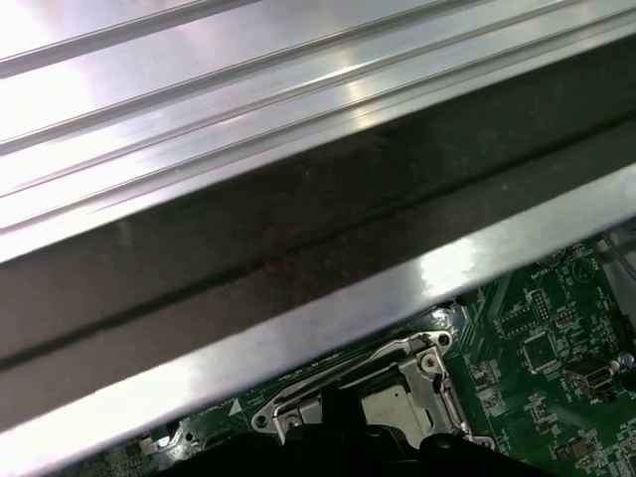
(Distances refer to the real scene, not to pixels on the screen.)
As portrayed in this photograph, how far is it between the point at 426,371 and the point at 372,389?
0.090 feet

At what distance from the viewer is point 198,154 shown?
19.9 centimetres

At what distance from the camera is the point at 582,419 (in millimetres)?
198

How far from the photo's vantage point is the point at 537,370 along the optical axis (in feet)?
0.645

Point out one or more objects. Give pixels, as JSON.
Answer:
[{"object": "case", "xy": [297, 248]}]

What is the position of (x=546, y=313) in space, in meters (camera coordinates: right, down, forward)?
(0.116, 0.036, 0.199)

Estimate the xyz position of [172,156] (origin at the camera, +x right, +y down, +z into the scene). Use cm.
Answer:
(-7.3, -4.4, 19.7)

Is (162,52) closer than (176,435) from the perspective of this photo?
No

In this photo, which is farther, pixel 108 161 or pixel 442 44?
pixel 442 44

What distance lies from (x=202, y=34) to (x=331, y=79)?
73mm

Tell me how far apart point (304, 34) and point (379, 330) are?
216 millimetres

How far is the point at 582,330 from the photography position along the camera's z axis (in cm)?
20.1

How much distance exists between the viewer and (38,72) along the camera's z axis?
0.652ft

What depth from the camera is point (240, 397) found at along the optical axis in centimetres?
17.9

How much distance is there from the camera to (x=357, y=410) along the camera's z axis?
131 millimetres

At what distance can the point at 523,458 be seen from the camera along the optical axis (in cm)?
19.3

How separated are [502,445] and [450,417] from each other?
35 millimetres

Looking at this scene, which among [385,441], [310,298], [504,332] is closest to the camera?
[310,298]
